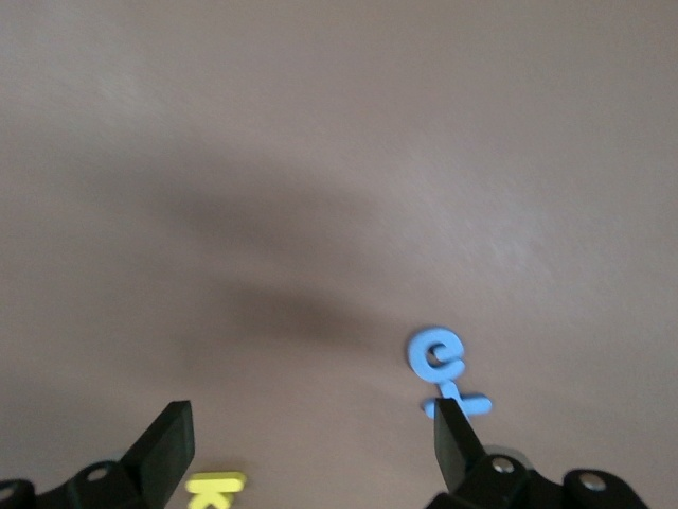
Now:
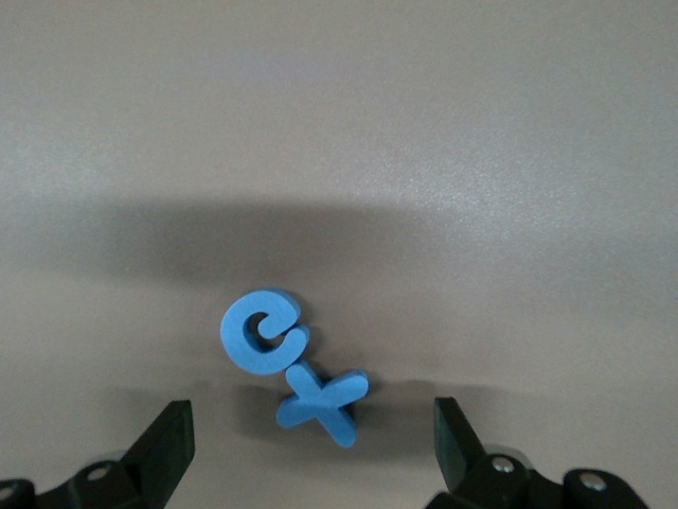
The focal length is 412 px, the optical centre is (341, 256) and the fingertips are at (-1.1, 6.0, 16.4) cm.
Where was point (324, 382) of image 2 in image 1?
[459, 395]
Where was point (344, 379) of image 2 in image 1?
[477, 398]
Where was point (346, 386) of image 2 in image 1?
[478, 403]
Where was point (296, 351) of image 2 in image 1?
[453, 373]
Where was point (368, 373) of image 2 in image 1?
[489, 397]
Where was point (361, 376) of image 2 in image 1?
[486, 399]
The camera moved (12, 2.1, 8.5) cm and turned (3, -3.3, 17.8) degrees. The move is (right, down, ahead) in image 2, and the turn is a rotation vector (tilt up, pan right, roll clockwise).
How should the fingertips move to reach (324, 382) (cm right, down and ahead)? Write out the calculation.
In image 1: (459, 395)
Lens distortion: small
With the camera's turn undone = (459, 395) rotated by (-3, 3.3, -17.8) degrees = (529, 374)
Disparity in x = 529 - 324 = 205 px
Pixels from centre = 529 - 341 = 188 px
Depth = (focal length * move right - pixels from centre * move ahead) / disparity = (412 * 12 - 188 * 8.5) / 205 = (4944 - 1598) / 205 = 3346 / 205 = 16.3 cm
Right of the camera = (x - centre x) * depth / focal length = (324 - 341) * 16.3 / 412 = -0.7 cm
Down from the camera = (y - centre y) * depth / focal length = (382 - 256) * 16.3 / 412 = 5.0 cm
From the fingertips = (right, down, depth) - fingertips = (-0.7, 5.0, 16.3) - (-1.1, 6.0, 16.4) = (0.4, -1.0, -0.1) cm
Is that point where the fingertips would close? yes
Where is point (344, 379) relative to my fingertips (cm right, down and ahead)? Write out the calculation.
In image 1: (477, 398)
Lens distortion: small
With the camera's turn undone = (477, 398) rotated by (-3, 3.3, -17.8) degrees = (548, 371)
Disparity in x = 548 - 344 = 204 px
Pixels from centre = 548 - 341 = 207 px
Depth = (focal length * move right - pixels from centre * move ahead) / disparity = (412 * 12 - 207 * 8.5) / 204 = (4944 - 1759.5) / 204 = 3184.5 / 204 = 15.6 cm
Right of the camera = (x - centre x) * depth / focal length = (344 - 341) * 15.6 / 412 = 0.1 cm
Down from the camera = (y - centre y) * depth / focal length = (379 - 256) * 15.6 / 412 = 4.7 cm
From the fingertips = (right, down, depth) - fingertips = (0.1, 4.7, 15.6) - (-1.1, 6.0, 16.4) = (1.2, -1.3, -0.8) cm
Is that point where the fingertips would close? maybe
